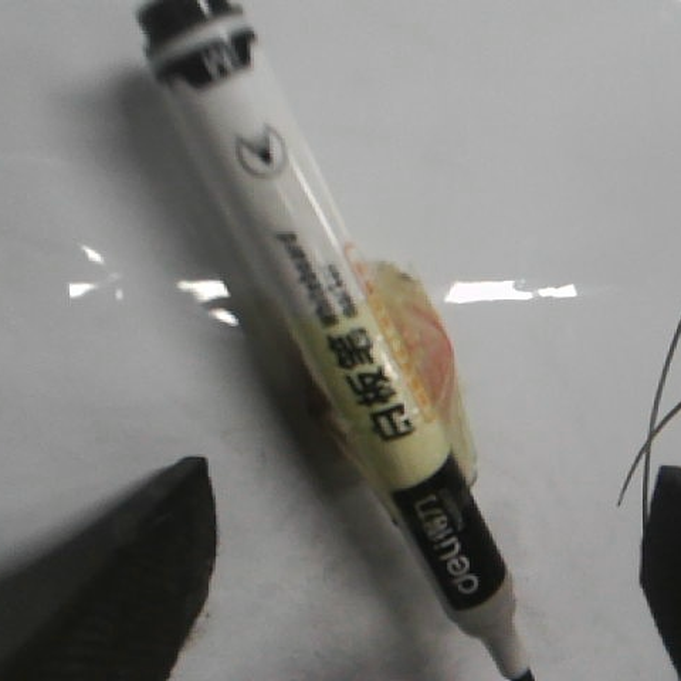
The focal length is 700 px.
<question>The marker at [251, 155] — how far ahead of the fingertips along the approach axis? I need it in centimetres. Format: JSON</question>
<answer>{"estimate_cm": 0.7}</answer>
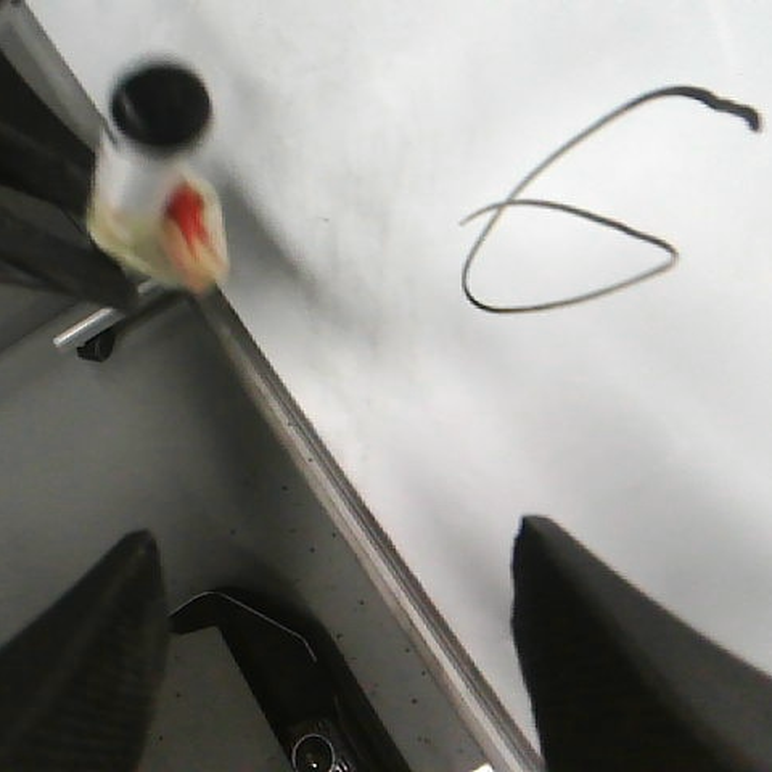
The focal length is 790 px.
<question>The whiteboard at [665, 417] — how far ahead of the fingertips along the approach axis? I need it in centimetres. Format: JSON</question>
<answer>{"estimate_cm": 9.2}</answer>
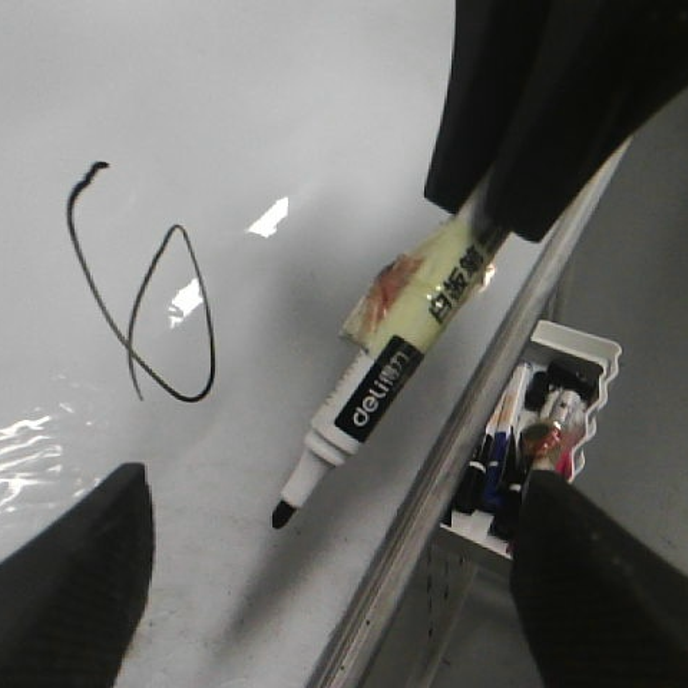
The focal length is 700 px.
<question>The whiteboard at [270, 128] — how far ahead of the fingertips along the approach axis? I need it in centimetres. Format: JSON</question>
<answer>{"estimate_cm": 21.7}</answer>
